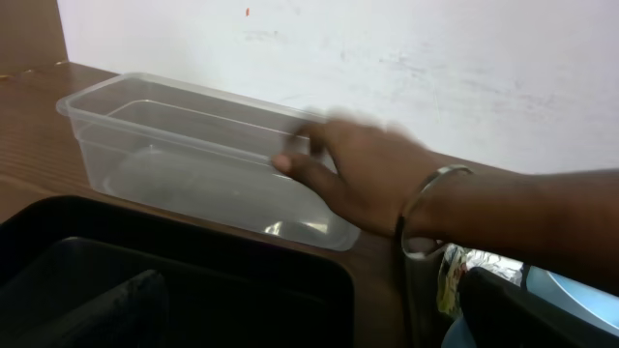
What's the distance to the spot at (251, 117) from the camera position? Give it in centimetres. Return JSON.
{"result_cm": 39.4}
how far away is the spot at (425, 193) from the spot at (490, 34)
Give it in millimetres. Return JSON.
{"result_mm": 440}
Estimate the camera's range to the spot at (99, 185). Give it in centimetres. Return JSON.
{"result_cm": 33.3}
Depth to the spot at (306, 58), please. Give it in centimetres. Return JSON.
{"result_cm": 54.6}
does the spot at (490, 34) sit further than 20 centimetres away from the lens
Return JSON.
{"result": true}
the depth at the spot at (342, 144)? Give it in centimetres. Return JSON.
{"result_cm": 21.5}
